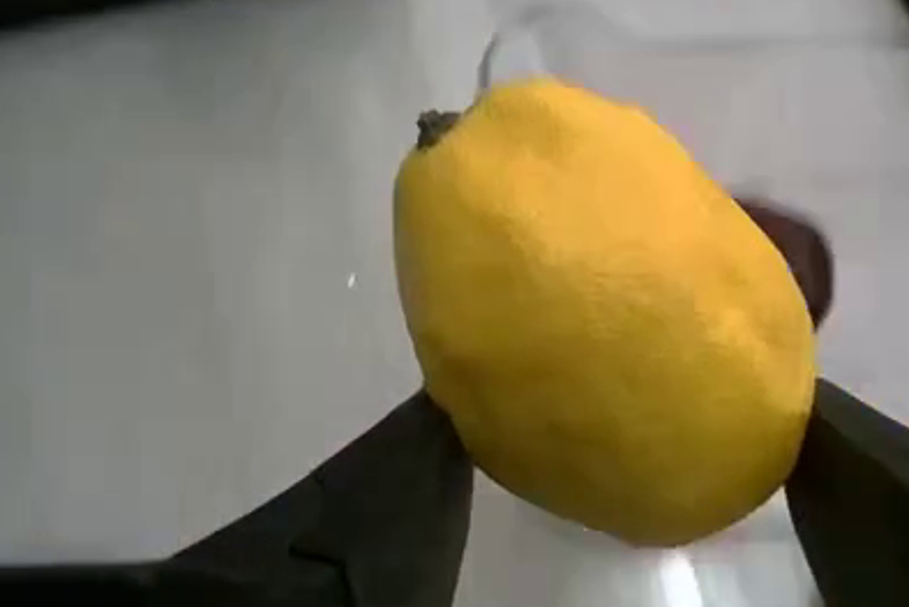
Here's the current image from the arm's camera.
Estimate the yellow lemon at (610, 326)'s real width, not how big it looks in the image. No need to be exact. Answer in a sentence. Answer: The true width of the yellow lemon at (610, 326) is 43mm.
